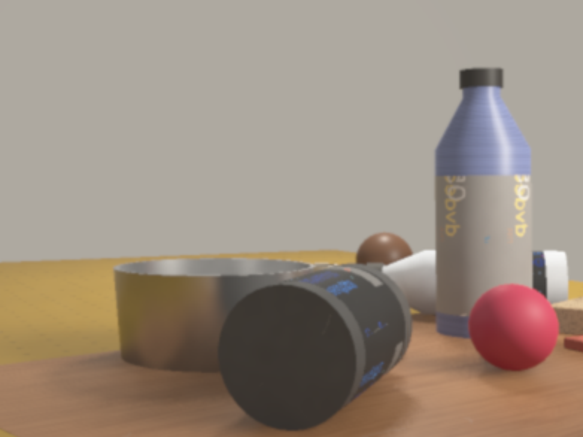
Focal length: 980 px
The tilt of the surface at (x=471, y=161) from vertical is 0°.
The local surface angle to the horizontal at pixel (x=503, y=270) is 90°.
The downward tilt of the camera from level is 2°.
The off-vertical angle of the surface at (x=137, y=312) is 5°.
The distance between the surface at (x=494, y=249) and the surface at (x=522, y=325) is 0.14 m.
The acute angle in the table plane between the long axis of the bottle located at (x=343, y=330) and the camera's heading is 19°.
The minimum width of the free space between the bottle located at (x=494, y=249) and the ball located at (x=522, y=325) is 0.08 m.
